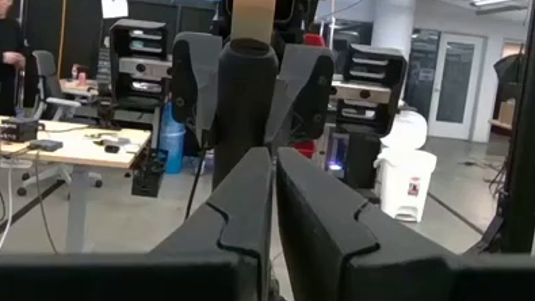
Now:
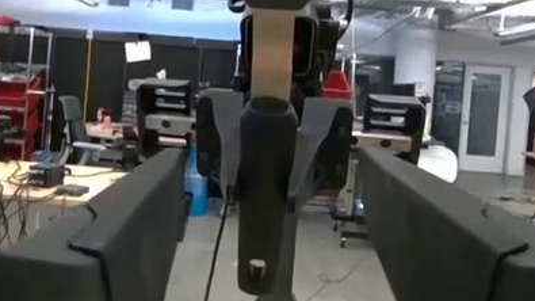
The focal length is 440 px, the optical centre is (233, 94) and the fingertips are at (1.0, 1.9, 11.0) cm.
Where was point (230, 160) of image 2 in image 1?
[207, 105]
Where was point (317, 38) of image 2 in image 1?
out of view
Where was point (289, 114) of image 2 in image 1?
[269, 56]
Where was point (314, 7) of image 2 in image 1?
out of view
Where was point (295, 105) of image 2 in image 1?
[276, 49]
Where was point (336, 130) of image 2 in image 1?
[316, 79]
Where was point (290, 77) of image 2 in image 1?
[272, 20]
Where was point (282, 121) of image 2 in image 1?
[262, 64]
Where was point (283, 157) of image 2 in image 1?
[261, 103]
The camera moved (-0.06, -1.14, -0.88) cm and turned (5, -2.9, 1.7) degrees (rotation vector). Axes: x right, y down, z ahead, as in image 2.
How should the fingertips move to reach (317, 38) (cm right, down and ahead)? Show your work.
Same point in image 1: out of view, so can't triangulate
Depth ≈ 28.1 cm
Right of the camera = (x − centre x) × depth / focal length = (317 − 233) × 28.1 / 440 = 5.4 cm
Down from the camera = (y − centre y) × depth / focal length = (38 − 94) × 28.1 / 440 = -3.6 cm
Offset = (right, down, depth) − fingertips = (5.4, -3.6, 28.1) − (1.0, 1.9, 11.0) = (4.4, -5.5, 17.1) cm
Between the fingers? no
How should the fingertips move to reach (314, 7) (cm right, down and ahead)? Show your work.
Same point in image 1: out of view, so can't triangulate
Depth ≈ 27.5 cm
Right of the camera = (x − centre x) × depth / focal length = (314 − 233) × 27.5 / 440 = 5.1 cm
Down from the camera = (y − centre y) × depth / focal length = (7 − 94) × 27.5 / 440 = -5.4 cm
Offset = (right, down, depth) − fingertips = (5.1, -5.4, 27.5) − (1.0, 1.9, 11.0) = (4.1, -7.3, 16.5) cm
Between the fingers? no
